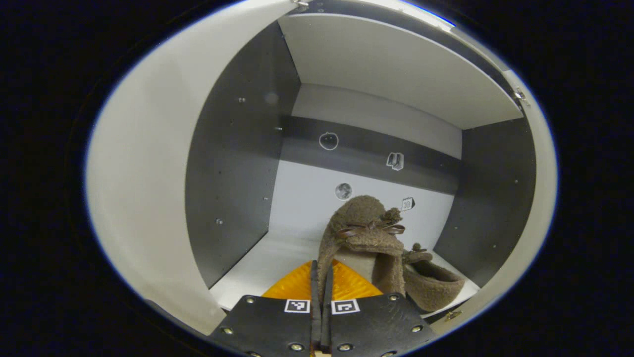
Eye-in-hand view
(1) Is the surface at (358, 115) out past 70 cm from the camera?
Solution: no
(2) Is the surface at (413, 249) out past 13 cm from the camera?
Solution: yes
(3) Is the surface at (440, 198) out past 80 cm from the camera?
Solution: no
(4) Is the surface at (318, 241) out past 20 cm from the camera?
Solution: yes
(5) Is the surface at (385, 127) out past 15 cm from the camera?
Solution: yes
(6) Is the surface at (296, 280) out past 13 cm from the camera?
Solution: no
